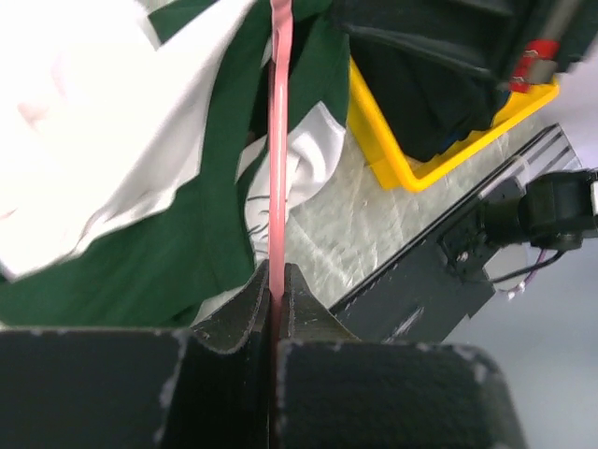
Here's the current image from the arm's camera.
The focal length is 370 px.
**What is the depth value of the spot at pixel (351,121)? I need it in cm. No need to be exact. Number only.**
44

**The spot at pixel (478,274) and the spot at pixel (589,298): distance? I need it in cm. No need to be exact. Number only.**
28

**please estimate depth for the spot at pixel (411,295)
I need it in cm. No need to be exact. Number only.**
44

**Is the distance from the camera to the spot at pixel (327,295) smaller than the distance from the camera to the spot at pixel (589,298)? True or false?**
True.

**If I'm looking through this camera, how far away is the spot at pixel (478,274)? I need it in cm. No need to be exact. Number only.**
49

**Give the 3D distance separating the spot at pixel (351,121) and the spot at pixel (411,295). I need it in cm. No need to be exact. Number only.**
22

**How far away does the spot at pixel (571,109) sit from the point where this was shot? I need it in cm. No need to be exact. Number only.**
62

**distance from camera to the spot at pixel (357,169)? I need it in cm. No need to be exact. Number only.**
44

